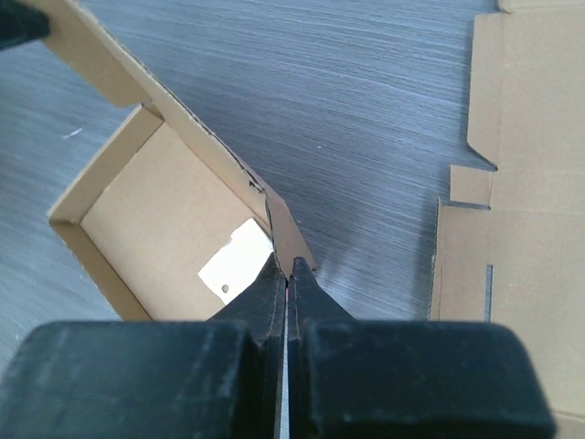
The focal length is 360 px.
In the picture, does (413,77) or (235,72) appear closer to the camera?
(413,77)

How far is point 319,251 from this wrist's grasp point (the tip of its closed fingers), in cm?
13.4

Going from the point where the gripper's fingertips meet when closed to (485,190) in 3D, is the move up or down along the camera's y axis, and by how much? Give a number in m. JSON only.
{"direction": "up", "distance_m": 0.038}

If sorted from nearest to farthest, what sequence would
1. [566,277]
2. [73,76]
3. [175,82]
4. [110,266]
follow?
1. [566,277]
2. [110,266]
3. [175,82]
4. [73,76]

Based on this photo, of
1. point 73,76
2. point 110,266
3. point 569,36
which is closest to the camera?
point 569,36

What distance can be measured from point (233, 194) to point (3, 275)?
25.2cm

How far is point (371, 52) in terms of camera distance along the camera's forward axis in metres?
0.30

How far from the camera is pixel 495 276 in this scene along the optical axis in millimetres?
248

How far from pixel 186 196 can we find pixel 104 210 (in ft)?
0.28

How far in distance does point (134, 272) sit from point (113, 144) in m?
0.11

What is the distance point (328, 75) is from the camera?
12.07 inches

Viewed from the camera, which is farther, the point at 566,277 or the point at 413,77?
the point at 413,77

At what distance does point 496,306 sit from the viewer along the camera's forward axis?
0.24 m

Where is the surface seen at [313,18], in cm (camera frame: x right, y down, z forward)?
(1.7, -18.0, 32.0)

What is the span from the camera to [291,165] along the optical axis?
0.984ft

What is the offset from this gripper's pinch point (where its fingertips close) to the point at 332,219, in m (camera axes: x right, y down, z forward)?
(0.033, -0.017, 0.134)

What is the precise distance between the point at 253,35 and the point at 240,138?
0.10 metres

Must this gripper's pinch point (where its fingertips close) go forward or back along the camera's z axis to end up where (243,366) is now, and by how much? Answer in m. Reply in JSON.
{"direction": "back", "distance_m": 0.106}

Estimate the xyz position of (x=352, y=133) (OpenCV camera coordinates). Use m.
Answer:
(0.048, -0.069, 0.292)

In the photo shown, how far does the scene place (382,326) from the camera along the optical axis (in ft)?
0.11

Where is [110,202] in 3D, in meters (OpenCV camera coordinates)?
(-0.173, -0.016, 0.336)

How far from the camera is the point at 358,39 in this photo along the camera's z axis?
0.31 metres

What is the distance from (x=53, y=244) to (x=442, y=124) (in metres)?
0.37

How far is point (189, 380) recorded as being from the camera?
1.23 inches

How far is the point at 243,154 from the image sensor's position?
312 mm

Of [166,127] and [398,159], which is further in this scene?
[166,127]

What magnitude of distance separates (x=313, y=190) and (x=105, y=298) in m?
0.19
